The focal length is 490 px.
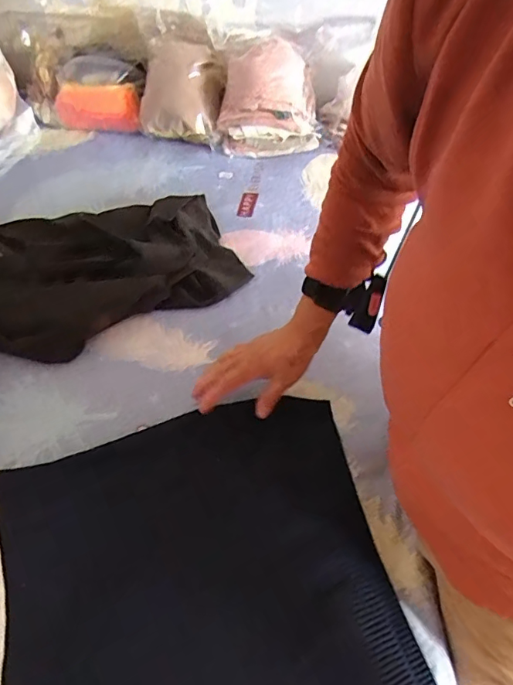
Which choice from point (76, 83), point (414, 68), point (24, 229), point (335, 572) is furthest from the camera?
point (76, 83)

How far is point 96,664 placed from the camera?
0.459 m

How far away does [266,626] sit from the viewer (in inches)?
19.08

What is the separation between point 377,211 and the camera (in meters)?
0.505

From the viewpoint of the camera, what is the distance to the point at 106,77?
1.020 meters

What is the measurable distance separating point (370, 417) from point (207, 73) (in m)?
0.730

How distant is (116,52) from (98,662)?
1.063 m

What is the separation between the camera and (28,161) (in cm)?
99.9

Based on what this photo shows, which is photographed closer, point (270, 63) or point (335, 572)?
point (335, 572)

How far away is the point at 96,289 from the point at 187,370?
0.587ft

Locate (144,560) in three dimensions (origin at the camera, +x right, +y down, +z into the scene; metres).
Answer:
(-0.118, 0.229, 0.515)

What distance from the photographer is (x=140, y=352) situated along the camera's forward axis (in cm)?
68.8

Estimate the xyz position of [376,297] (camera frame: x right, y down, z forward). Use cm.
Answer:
(13.9, -5.2, 56.7)

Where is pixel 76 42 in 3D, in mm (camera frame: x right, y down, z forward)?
(-386, -640, 1050)

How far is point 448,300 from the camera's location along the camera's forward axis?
26.1 cm

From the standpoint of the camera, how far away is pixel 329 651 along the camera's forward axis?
47.6 centimetres

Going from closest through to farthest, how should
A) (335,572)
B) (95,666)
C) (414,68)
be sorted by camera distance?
(414,68) < (95,666) < (335,572)

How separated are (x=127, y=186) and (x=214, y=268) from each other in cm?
30.7

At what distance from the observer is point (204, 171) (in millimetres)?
965

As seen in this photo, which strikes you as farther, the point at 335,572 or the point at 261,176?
the point at 261,176

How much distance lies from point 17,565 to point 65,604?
6.2 cm

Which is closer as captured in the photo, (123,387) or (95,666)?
(95,666)

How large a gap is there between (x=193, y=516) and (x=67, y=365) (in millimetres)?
280
